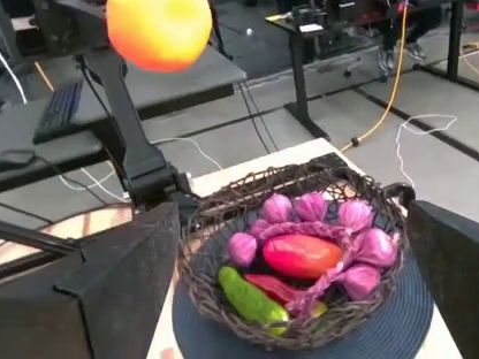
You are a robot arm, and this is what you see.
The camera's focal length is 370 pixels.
### Advance the TCP 7.2 centimeters along its approach direction: would it remain short of the orange? (Y/N)
Y

### How do I reposition the tool tip sideways and up or down so it's aimed at the orange in centimetres?
Left by 8.2 centimeters; up by 5.3 centimeters

### wrist view, fingers at the basket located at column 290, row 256, up or down?
Down

### The basket: still ahead of the fingertips after they advance 14 centimeters in the direction they face? (Y/N)
Y

